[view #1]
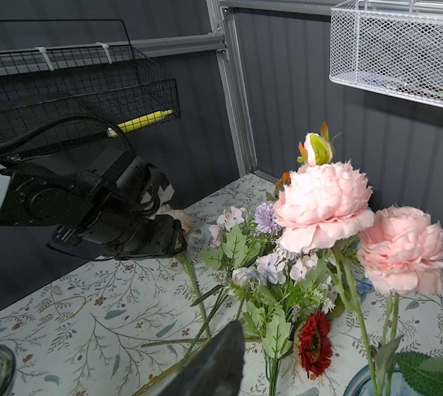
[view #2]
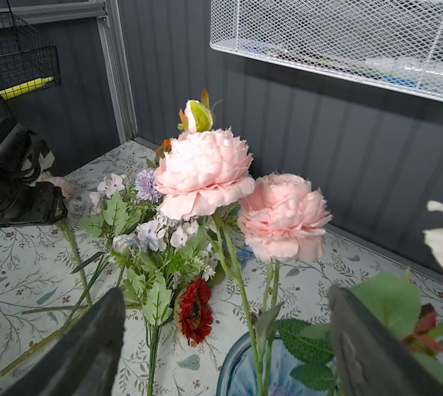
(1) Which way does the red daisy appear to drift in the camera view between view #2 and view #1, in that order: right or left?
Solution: Right.
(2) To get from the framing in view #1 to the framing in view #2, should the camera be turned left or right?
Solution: Right.
